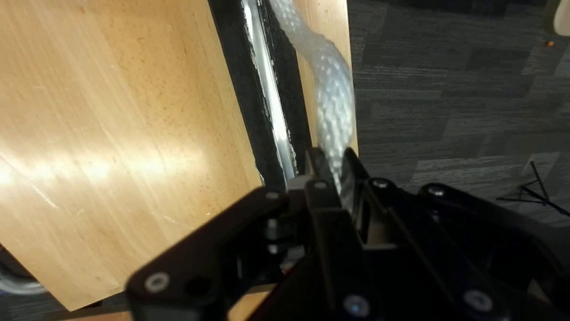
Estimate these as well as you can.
Input: Okay, point x=310, y=116 versus point x=108, y=56: which one's closer to the camera?
1) point x=310, y=116
2) point x=108, y=56
Output: 2)
Input: Which sits further from the lens, point x=555, y=163 or point x=230, y=48?
1) point x=555, y=163
2) point x=230, y=48
Output: 1)
Input: How far apart, point to point, are point x=230, y=48 and point x=7, y=240?
1) 0.084 meters
2) 0.338 meters
3) 0.213 meters
4) 0.134 meters
Output: 2)
Input: Distance of point x=274, y=23 from the lens?
1) 0.294 meters
2) 0.063 meters
3) 0.137 meters
Output: 1)
